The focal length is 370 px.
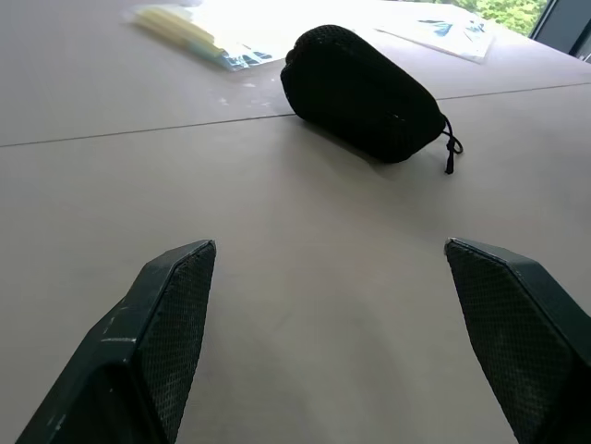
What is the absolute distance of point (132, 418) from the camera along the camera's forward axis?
0.197ft

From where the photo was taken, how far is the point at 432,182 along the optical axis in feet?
0.806

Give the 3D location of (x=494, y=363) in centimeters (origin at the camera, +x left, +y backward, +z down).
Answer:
(-4.2, -7.7, 3.0)

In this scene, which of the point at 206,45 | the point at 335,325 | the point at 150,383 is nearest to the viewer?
the point at 150,383

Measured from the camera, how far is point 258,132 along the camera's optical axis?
0.843ft

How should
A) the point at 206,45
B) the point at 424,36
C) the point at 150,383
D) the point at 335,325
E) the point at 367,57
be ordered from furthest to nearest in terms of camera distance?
the point at 424,36 > the point at 206,45 > the point at 367,57 > the point at 335,325 > the point at 150,383

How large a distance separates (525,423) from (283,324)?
89 mm

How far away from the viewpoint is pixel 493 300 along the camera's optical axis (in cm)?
7.8

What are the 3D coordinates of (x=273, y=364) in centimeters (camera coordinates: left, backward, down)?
(0.8, -12.9, 5.0)

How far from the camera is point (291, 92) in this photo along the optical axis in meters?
0.265

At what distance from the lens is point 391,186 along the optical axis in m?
0.235

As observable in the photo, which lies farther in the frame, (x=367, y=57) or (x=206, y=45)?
(x=206, y=45)

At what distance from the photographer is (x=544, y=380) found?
61 millimetres

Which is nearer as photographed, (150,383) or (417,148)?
(150,383)

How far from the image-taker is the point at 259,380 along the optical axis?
12.3 centimetres

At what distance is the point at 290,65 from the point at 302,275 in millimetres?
164

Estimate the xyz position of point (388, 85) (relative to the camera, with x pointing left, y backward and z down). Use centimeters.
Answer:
(-6.1, -23.9, -9.0)

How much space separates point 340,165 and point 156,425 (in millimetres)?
204

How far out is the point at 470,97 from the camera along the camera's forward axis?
14.89 inches

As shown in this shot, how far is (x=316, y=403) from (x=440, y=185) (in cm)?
17.4
